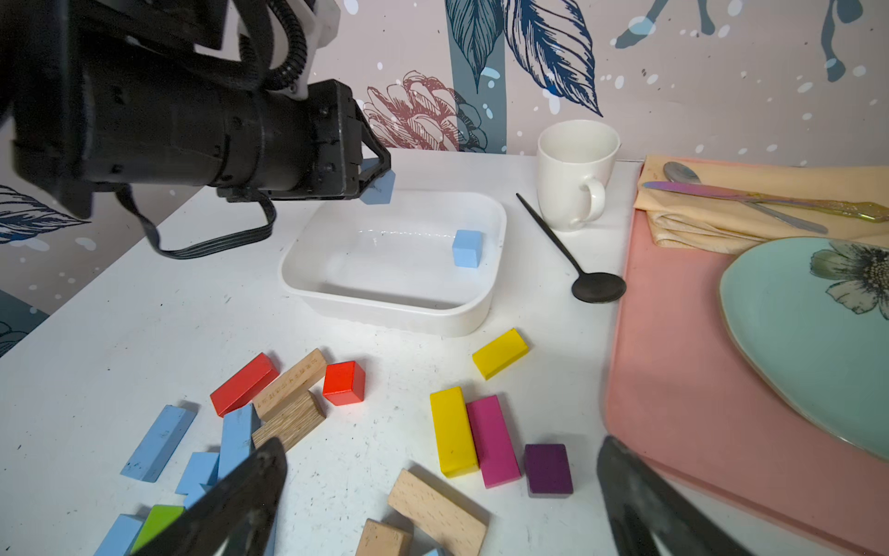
Camera view: the black spoon left or right of the gripper? Answer: Right.
Do I correct left or right to get aligned with the yellow bar seen at [458, 460]? Answer: Right.
I need the distance between the fingertips and the shallow white plastic tub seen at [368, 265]. I need it in mm. A rough figure will do. Answer: Approx. 341 millimetres.
how much left or right till im lined up with the pink bar seen at [498, 464]
I need it in mm. A rough figure will do. Answer: Right: 42 millimetres.
Would moving the gripper 220 millimetres in its pointing direction leave it still before the pink bar seen at [498, 464]? Answer: No.
The gripper needs to line up with the white ceramic mug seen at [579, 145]; what side-to-side move does that take, in mm? A rough figure will do. Answer: Right: 158 millimetres.
how far away is the black spoon from the camera in this shot
I need it in mm. A rough figure will do. Answer: Approx. 319 millimetres.
Given the wrist camera frame, should the end effector be moved up or down to point directly at the white ceramic mug? Answer: Up.
